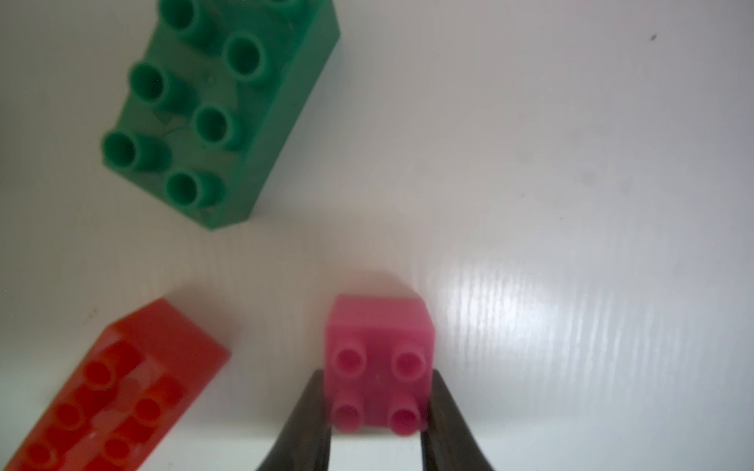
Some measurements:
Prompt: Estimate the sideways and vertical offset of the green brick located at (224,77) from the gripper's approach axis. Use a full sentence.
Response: To center the green brick located at (224,77) on the tool axis, the gripper moves 1.5 inches to the left and 3.6 inches up.

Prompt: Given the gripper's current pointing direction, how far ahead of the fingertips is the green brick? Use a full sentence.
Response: The approach depth from the fingertips to the green brick is about 0.4 inches.

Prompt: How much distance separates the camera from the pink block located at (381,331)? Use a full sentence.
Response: Looking through the camera, the pink block is about 2.8 inches away.

